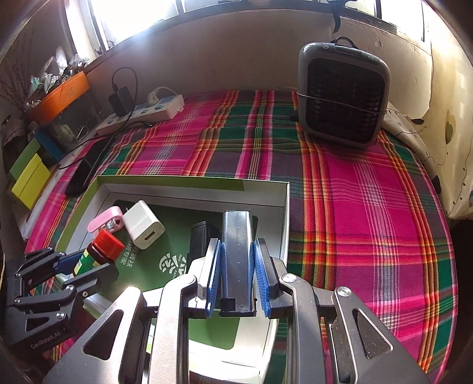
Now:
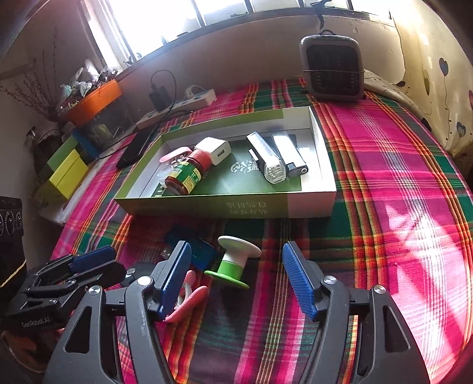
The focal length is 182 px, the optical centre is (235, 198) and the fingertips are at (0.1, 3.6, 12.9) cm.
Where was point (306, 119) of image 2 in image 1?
[279, 197]
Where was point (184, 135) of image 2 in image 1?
[121, 183]
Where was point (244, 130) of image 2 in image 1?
[191, 194]
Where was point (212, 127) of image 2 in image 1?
[151, 183]
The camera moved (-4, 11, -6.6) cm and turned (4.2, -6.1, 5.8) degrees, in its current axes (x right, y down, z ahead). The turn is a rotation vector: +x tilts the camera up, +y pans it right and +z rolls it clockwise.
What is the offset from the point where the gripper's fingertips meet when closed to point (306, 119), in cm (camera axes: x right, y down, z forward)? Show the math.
Match in image 1: (279, 197)
Lens distortion: too large to triangulate
Depth by eye ≈ 21.5 cm
Right of the camera ≈ 9.5 cm
Down from the camera ≈ -10.5 cm
Offset = (right, down, depth) − fingertips = (9.5, -10.5, 21.5) − (0.1, 3.6, 12.9) = (9.4, -14.1, 8.6) cm
Would closing now pinch that exact spot? no
